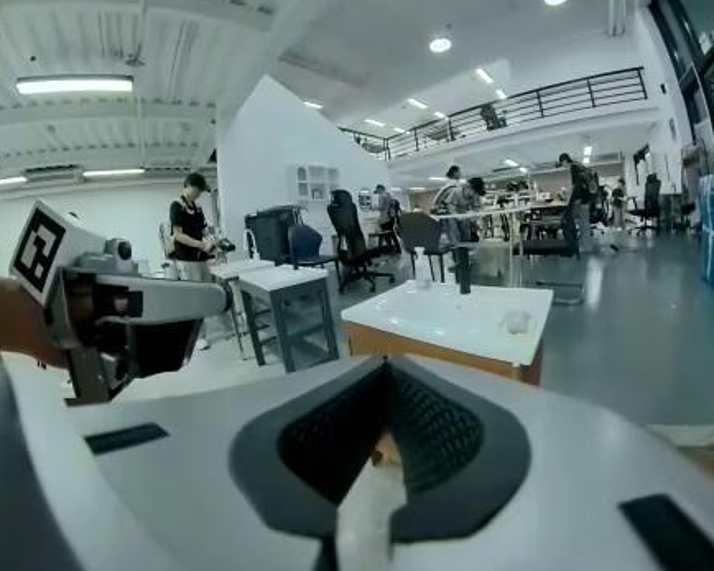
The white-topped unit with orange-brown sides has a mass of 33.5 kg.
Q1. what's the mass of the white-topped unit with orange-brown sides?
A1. The white-topped unit has a mass of 33.5 kg.

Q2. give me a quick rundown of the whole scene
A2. A large, bright indoor workspace with a railed upper level, and several people standing around at tables and chairs. In front is a glossy white-topped unit with orange-brown sides and a few small items on it. A gripper's dark fingers fill the bottom of the view, and another handheld device is at the left.

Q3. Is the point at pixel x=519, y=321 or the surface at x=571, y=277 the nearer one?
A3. The point at pixel x=519, y=321.

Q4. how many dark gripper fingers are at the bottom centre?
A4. Two fingers

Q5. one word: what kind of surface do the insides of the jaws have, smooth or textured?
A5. Textured

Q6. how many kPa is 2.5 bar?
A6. 2.5 bar is 250 kPa.

